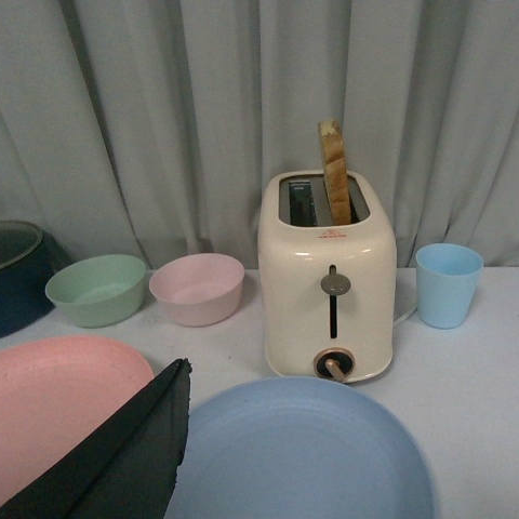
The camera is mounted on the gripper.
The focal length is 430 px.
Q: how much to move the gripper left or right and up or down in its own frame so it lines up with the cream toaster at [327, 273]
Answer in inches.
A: Go 0.1 in right and 4.6 in down.
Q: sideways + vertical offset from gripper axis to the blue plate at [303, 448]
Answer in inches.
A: Move 0.7 in left and 10.0 in down.
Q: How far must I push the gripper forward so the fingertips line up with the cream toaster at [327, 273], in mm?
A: 235 mm or so.
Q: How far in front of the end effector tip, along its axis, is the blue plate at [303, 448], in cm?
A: About 16.6 cm along the axis.
